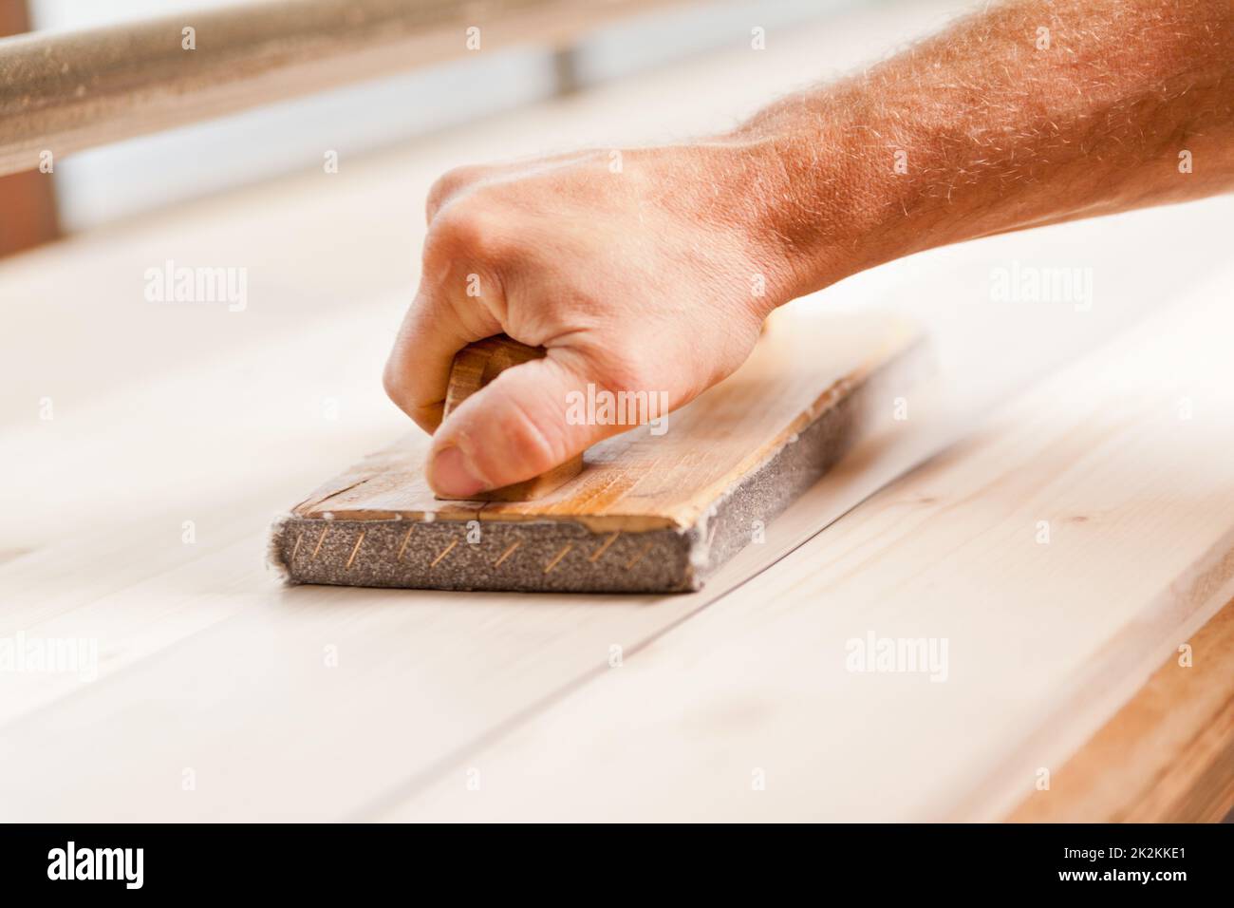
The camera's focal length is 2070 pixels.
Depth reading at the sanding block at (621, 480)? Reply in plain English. The sanding block at (621, 480) appears at a camera distance of 21.7 in.
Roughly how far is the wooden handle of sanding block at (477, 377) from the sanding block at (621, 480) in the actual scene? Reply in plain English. Measured point to point, the wooden handle of sanding block at (477, 377) and the sanding block at (621, 480) are 2.0 in apart.
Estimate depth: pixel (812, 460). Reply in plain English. The range from the camera to pixel (812, 460) is 23.6 in.
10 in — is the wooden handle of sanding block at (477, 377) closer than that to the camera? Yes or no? no
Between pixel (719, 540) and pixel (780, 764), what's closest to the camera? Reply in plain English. Comparing how far pixel (719, 540) and pixel (780, 764) are from the camera, the nearer is pixel (780, 764).
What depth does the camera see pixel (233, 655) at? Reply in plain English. The distance from the camera to pixel (233, 655) is 20.0 in.
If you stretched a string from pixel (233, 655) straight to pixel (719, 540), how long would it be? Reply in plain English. As the crow flies, pixel (233, 655) to pixel (719, 540) is 5.0 in.
